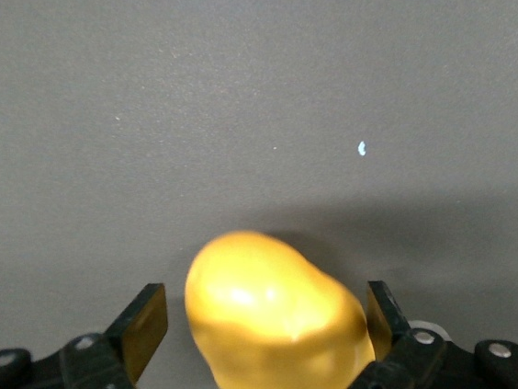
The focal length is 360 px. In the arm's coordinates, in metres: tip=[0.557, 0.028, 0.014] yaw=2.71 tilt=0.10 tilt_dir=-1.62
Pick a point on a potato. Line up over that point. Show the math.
Potato: at (274, 311)
Going straight down, the gripper lands at: (267, 306)
Gap right in the image ≈ 0.005 m
Gap up in the image ≈ 0.010 m
Image right, in the arm's axes = (cos(yaw), sin(yaw)) = (cos(2.71), sin(2.71)) = (-0.908, 0.418)
Image up, in the arm's axes = (-sin(yaw), cos(yaw)) = (-0.418, -0.908)
Move = gap right * image right + gap up * image up = 0.005 * (-0.908, 0.418) + 0.010 * (-0.418, -0.908) = (-0.009, -0.007) m
Target = tip + move = (0.557, 0.028) + (-0.009, -0.007) = (0.548, 0.021) m
Length of the move = sqrt((-0.009)^2 + (-0.007)^2) = 0.011 m
Lined up before moving (within 0.02 m)? 0.011 < 0.02, so yes
